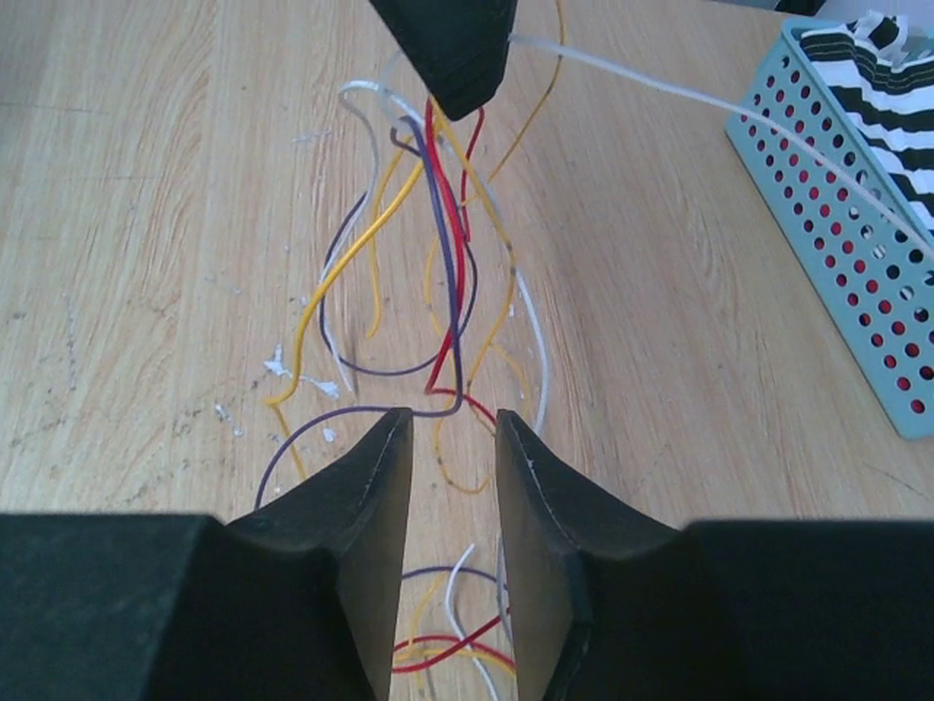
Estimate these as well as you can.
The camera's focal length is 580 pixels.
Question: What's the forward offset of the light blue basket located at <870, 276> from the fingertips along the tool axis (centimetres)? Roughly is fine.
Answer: Around 18 centimetres

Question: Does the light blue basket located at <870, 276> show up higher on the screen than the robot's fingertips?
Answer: Yes

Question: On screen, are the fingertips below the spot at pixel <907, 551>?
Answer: No

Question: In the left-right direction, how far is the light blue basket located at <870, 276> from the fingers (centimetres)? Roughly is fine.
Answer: Right by 25 centimetres

